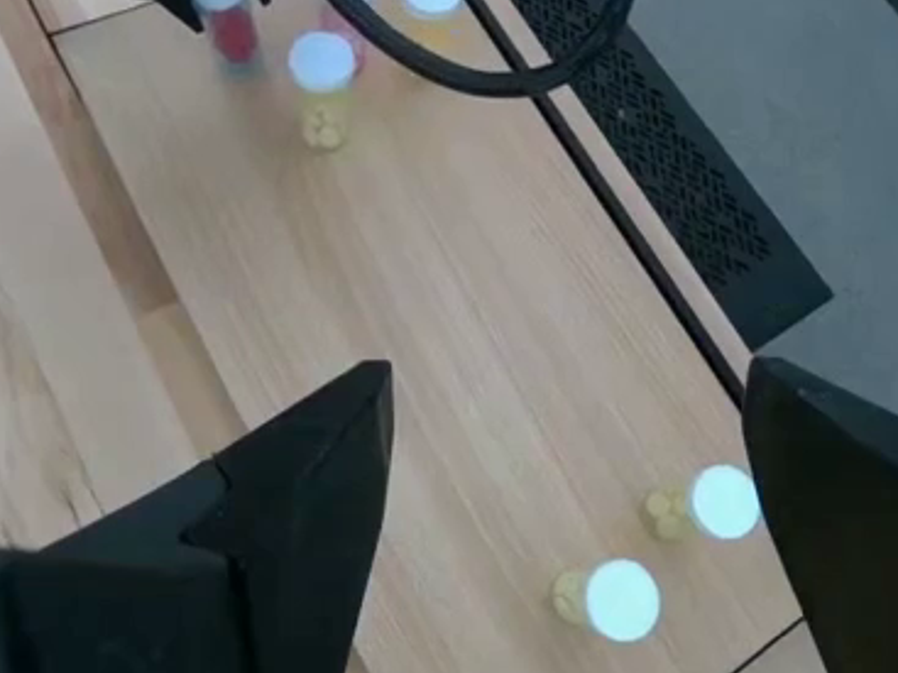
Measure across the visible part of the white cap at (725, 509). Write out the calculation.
Real size: about 2.7 cm
Opposite edges: (725, 466), (725, 537)
Apparent size = 537 - 466 = 71 px
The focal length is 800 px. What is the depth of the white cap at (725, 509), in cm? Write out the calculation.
Depth = focal length * real size / apparent size = 800 * 2.7 / 71 = 30.4 cm
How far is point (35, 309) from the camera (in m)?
0.38
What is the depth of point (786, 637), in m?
0.34
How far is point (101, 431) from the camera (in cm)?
36.0
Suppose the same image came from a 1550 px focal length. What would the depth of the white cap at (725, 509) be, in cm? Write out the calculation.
Depth = focal length * real size / apparent size = 1550 * 2.7 / 71 = 58.9 cm
